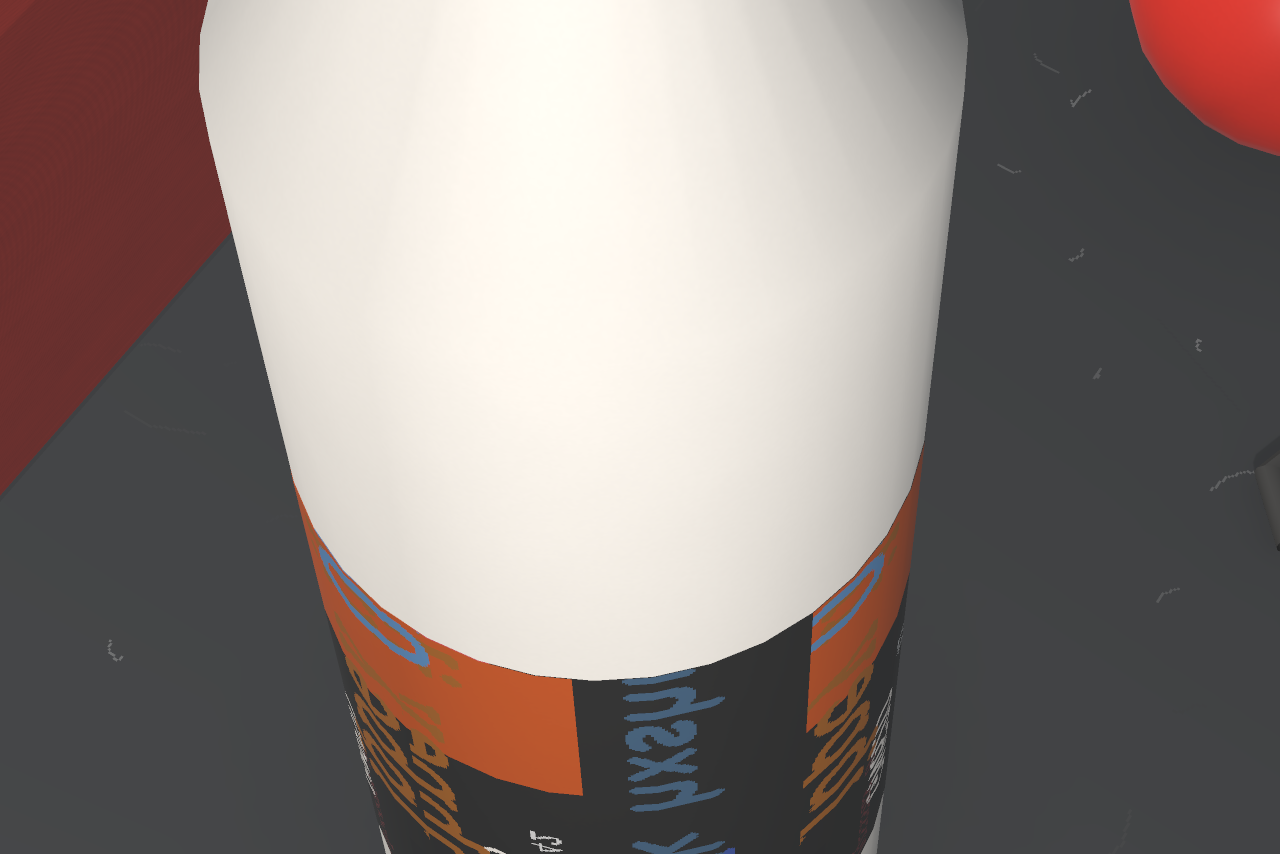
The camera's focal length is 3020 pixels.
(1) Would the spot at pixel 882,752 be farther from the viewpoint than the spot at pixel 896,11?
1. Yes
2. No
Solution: 1
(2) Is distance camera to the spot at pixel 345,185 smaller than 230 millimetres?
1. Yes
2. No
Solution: 2
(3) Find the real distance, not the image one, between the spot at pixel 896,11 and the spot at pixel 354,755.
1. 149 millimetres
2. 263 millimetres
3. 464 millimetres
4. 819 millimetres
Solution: 2
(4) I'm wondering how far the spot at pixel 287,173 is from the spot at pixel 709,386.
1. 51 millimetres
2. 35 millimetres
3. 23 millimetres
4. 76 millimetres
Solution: 1
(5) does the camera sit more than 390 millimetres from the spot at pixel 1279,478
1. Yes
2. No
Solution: 1
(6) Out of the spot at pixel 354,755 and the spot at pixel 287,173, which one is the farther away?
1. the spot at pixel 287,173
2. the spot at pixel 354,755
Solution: 2
